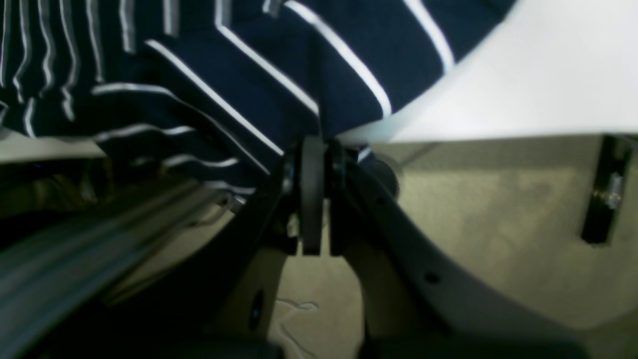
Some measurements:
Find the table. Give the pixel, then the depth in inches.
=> [549, 74], 6.0 in
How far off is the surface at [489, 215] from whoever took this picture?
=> 37.6 in
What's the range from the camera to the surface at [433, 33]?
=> 5.8 in
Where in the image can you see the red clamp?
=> Not found
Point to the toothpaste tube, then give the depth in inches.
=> Not in this picture
